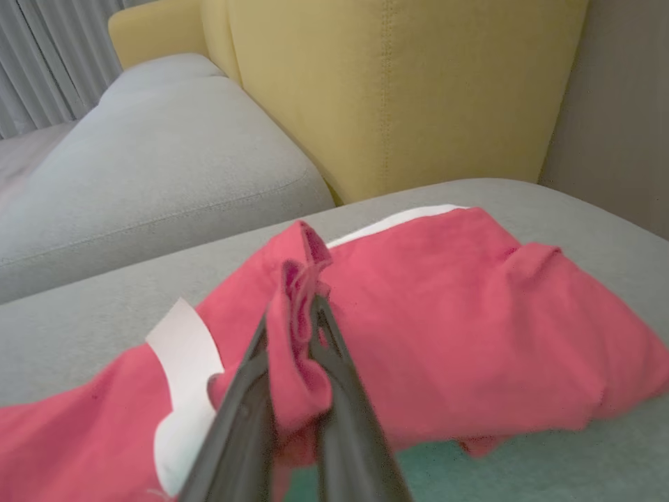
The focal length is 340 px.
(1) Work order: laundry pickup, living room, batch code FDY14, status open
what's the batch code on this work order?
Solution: The batch code is FDY14.
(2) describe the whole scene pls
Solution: A crumpled pinkish-red cloth with white parts is spread over a grey upholstered seat, with dark gripper fingers holding a fold of it. Behind it are another grey cushion and a yellow upholstered backrest. Grey curtain-like folds show in the top left corner.
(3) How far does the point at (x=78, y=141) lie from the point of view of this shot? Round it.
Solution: Somewhere near 74 centimetres.
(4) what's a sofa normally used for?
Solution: It's for sitting or lounging on.
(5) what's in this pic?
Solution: A gripper is pinching a piece of pinkish-red and white fabric that lies on a grey cushioned surface.
